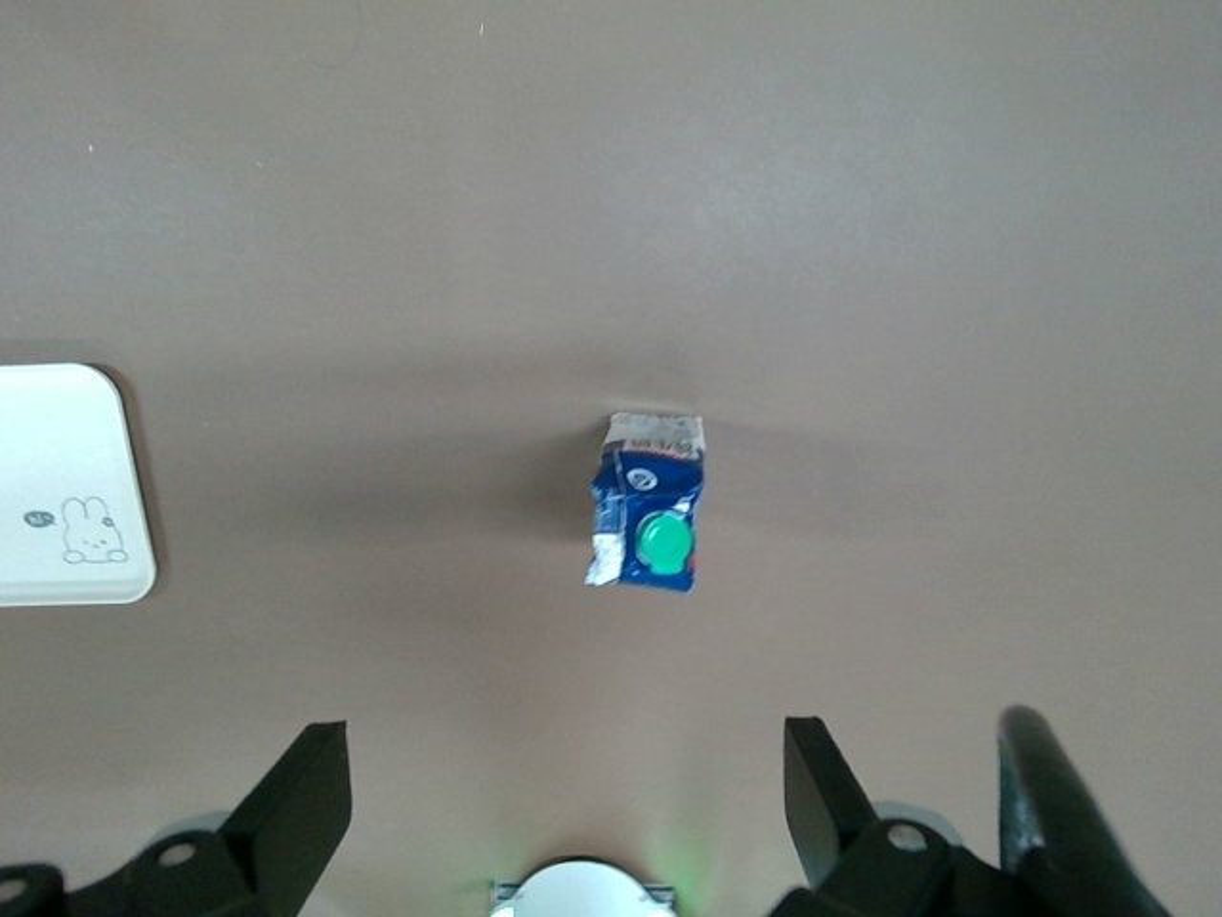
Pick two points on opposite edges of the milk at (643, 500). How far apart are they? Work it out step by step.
Physical size ≈ 6.3 cm
Edges: (593, 497), (698, 504)
Size in pixels = √((698 - 593)² + (504 - 497)²) = 105 px
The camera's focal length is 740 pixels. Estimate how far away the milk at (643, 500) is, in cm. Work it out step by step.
Distance = focal length · physical size / size in pixels = 740 · 6.3 / 105 = 44.4 cm
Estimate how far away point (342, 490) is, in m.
0.647
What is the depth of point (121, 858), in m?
0.760
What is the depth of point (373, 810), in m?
0.733
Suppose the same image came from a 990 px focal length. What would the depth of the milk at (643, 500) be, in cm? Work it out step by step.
Distance = focal length · physical size / size in pixels = 990 · 6.3 / 105 = 59.4 cm
